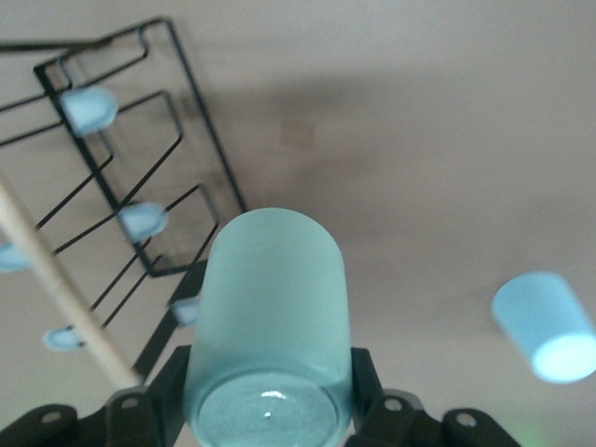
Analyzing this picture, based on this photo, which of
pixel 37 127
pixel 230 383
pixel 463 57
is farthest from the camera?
pixel 37 127

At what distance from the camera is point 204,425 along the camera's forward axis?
0.127m

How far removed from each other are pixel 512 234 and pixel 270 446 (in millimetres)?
330

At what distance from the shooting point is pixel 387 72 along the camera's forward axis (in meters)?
0.317

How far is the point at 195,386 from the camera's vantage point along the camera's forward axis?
12.4cm

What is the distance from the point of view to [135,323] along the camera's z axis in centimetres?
47.1

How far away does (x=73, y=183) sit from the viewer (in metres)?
0.390

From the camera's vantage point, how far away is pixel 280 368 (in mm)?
118

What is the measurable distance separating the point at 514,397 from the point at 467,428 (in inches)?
18.04

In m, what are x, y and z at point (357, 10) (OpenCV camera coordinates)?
(0.046, -0.166, 0.299)

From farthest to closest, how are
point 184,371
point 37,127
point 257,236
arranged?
point 37,127 → point 257,236 → point 184,371

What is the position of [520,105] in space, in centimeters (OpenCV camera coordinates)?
(18.6, -9.9, 31.8)

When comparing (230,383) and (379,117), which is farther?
(379,117)

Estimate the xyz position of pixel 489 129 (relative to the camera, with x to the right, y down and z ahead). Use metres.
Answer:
(0.165, -0.081, 0.329)

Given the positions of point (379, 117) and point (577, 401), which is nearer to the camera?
point (379, 117)

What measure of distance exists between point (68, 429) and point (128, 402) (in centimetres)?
1.6

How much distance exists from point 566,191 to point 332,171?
0.214 meters

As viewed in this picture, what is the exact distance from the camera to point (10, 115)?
362mm

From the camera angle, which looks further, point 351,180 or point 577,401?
point 577,401

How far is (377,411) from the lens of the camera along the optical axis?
0.110 meters

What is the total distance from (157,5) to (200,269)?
0.218m

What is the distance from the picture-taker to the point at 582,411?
0.467 m

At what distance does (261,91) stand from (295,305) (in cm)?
24.4
